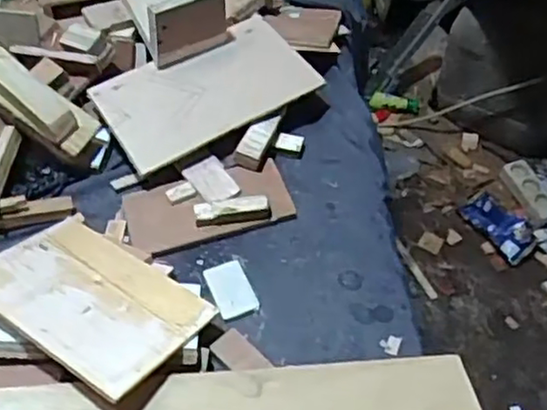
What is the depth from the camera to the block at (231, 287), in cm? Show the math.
Opposite edges: (220, 264), (243, 315)
Physical span across the view ≈ 4.8 cm
Apparent span = √((243 − 220)² + (315 − 264)²) = 56 px
Focal length ≈ 670 px
Distance = focal length × physical span / apparent span = 670 × 4.8 / 56 = 57.4 cm
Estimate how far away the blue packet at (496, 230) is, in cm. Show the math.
Opposite edges: (472, 197), (529, 255)
Physical span across the view ≈ 17.6 cm
Apparent span = √((529 − 472)² + (255 − 197)²) = 81 px
Distance = focal length × physical span / apparent span = 670 × 17.6 / 81 = 145.6 cm
